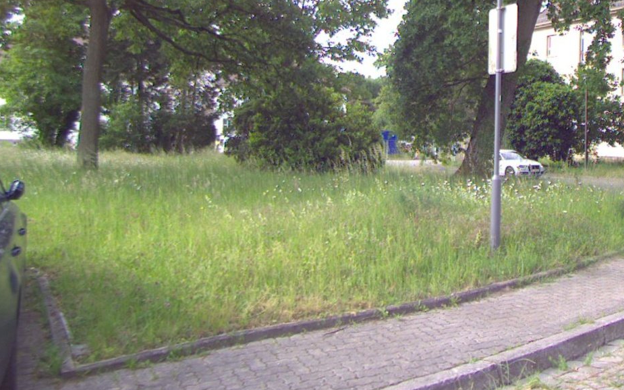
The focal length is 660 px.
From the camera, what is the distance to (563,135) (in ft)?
127

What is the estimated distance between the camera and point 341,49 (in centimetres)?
4770

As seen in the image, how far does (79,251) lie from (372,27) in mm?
34238

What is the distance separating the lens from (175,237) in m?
7.02

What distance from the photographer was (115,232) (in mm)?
7352

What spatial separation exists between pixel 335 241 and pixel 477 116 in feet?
51.5

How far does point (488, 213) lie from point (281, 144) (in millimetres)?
19653

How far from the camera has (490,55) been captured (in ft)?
24.7

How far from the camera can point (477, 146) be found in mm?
21229

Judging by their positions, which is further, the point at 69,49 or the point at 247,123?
the point at 69,49

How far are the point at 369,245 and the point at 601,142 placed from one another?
48.2 meters

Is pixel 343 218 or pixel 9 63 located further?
pixel 9 63

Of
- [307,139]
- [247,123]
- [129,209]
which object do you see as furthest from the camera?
[247,123]

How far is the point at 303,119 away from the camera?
2694 cm

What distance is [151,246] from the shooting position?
6898 millimetres

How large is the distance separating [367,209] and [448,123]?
1462 centimetres

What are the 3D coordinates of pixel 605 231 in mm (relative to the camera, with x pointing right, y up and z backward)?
(4148, -518, -8995)

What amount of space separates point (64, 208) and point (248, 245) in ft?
10.1

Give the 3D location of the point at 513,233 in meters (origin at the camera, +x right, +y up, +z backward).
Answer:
(2.48, -0.47, -8.00)

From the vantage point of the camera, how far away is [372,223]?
754cm

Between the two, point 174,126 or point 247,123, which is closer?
point 247,123

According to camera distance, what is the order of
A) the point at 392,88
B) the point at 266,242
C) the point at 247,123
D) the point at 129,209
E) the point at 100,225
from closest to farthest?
the point at 266,242, the point at 100,225, the point at 129,209, the point at 392,88, the point at 247,123

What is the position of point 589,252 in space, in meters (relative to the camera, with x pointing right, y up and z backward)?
(3.50, -0.71, -8.06)
